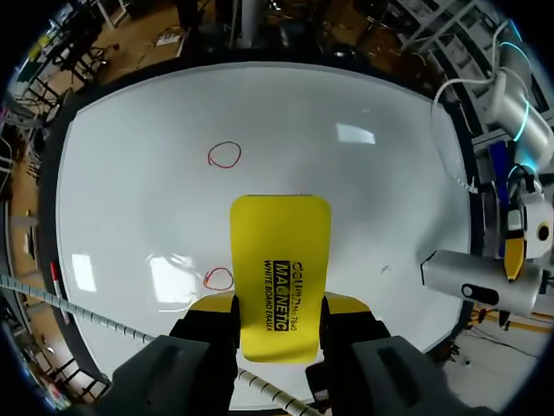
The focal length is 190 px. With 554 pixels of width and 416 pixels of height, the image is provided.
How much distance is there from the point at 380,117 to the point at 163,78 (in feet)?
1.190

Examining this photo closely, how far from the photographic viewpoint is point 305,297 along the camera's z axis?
0.089 metres

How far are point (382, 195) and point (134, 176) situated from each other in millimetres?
347

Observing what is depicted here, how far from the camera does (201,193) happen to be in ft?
0.708

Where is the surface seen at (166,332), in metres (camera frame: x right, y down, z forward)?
(-0.157, 0.175, 0.194)

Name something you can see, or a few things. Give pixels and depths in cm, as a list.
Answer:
- eraser (281, 274): 8.9 cm

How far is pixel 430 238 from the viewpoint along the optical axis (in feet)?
0.829

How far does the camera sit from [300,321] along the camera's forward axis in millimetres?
89

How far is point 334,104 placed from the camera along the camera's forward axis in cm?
24.5

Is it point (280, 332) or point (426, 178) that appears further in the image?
point (426, 178)

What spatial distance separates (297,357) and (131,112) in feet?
1.191

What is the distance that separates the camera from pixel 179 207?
21.2 centimetres

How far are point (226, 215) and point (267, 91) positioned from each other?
180 mm

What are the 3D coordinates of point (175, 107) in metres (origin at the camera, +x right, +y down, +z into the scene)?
(-0.145, -0.143, 0.218)

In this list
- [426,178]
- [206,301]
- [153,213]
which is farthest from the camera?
[426,178]

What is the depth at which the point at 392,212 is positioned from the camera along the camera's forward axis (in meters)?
0.244

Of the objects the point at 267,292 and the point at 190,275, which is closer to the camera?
the point at 267,292

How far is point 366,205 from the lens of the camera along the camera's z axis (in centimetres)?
24.0
